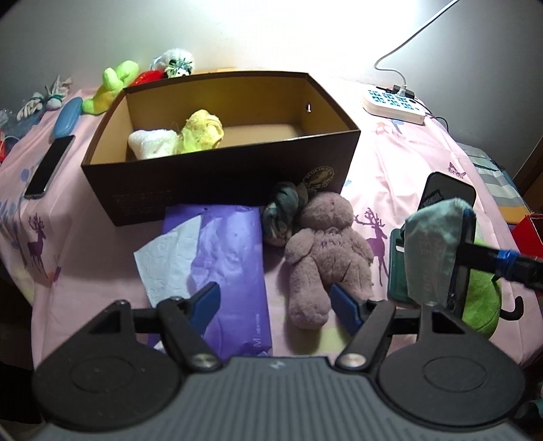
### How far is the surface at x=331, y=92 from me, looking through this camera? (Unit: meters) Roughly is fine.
Estimated at 0.58 meters.

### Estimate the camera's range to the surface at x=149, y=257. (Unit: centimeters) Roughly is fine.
20 centimeters.

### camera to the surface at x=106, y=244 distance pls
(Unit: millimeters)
About 272 millimeters from the camera.

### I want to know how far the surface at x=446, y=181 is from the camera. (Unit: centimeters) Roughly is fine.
23 centimeters from the camera.

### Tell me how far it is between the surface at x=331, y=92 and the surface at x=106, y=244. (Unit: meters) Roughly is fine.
The distance is about 0.60 meters.

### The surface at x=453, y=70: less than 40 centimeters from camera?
no

